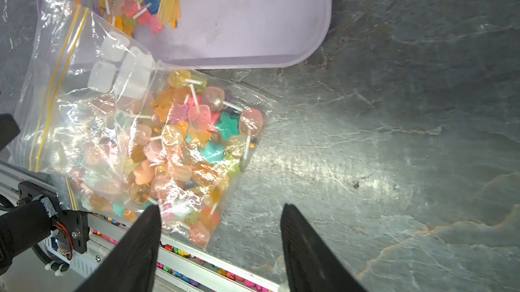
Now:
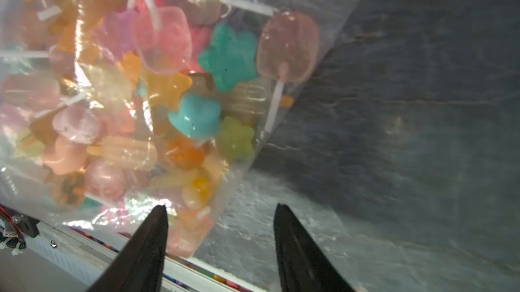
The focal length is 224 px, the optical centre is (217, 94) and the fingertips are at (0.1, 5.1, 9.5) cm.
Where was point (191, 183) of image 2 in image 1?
[208, 190]
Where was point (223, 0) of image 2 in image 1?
[224, 103]
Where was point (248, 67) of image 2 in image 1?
[235, 130]
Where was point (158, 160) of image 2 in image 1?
[192, 175]
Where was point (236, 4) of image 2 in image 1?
[228, 105]
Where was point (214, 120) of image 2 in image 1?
[221, 154]
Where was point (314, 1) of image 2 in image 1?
[260, 105]
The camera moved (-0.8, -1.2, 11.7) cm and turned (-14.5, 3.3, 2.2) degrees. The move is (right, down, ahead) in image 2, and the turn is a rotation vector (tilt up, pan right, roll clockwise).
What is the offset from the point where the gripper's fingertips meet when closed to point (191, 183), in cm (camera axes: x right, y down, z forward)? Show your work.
Match in image 1: (208, 190)
Lens distortion: small, but non-square pixels can throw off triangulation
Depth by eye ≈ 11.1 cm
Right of the camera ≈ -1.3 cm
Down from the camera ≈ 4.2 cm
Offset = (right, down, depth) - fingertips = (-1.3, 4.2, 11.1) - (0.1, 5.1, 9.5) = (-1.4, -0.9, 1.6) cm
Is that point where the fingertips would close? no
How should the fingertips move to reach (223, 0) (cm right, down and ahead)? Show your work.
Match in image 1: (224, 103)
Lens distortion: small, but non-square pixels can throw off triangulation
Depth by eye ≈ 8.3 cm
Right of the camera ≈ 0.2 cm
Down from the camera ≈ -3.2 cm
Offset = (right, down, depth) - fingertips = (0.2, -3.2, 8.3) - (0.1, 5.1, 9.5) = (0.1, -8.3, -1.2) cm
Is that point where the fingertips would close? no
